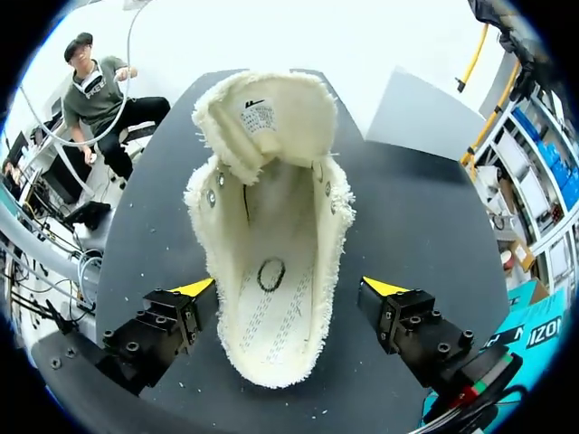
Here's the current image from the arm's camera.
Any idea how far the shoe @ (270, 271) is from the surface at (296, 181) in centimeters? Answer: 10.6
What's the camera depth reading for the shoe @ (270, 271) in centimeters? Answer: 16.2
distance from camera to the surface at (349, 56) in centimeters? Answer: 27.7
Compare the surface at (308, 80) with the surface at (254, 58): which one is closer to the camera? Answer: surface at (308, 80)
